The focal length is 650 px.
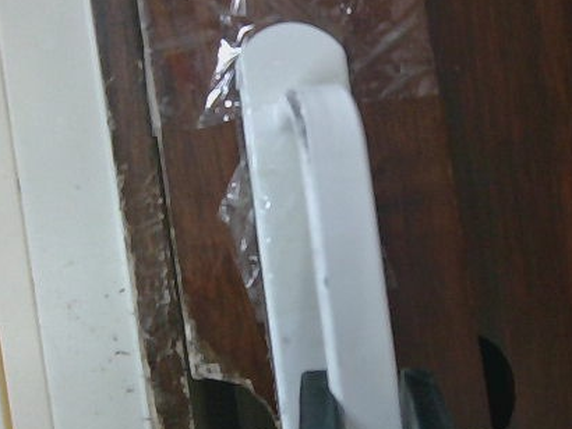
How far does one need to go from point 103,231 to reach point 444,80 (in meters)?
0.11

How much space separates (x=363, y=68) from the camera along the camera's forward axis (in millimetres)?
184

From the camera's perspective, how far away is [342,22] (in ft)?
0.60

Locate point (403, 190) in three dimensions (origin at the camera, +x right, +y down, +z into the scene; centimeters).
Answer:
(3.3, -0.7, 18.3)

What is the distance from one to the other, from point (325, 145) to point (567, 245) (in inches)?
3.94

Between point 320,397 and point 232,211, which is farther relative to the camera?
point 232,211

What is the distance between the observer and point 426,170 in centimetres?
18.5

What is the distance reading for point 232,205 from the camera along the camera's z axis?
0.583 feet

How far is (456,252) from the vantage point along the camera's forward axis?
18.4 cm

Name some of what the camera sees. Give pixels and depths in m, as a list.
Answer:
- white bar (332, 223): 0.136 m

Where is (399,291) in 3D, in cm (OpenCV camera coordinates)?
(3.2, 2.2, 18.1)

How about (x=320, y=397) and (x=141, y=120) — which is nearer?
(x=320, y=397)

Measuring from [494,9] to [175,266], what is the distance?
0.405 feet

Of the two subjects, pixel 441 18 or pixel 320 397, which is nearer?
pixel 320 397

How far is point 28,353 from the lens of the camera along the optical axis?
0.19 m

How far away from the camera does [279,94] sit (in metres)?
0.16

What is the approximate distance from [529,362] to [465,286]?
34 millimetres

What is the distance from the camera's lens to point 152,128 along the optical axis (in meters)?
0.19
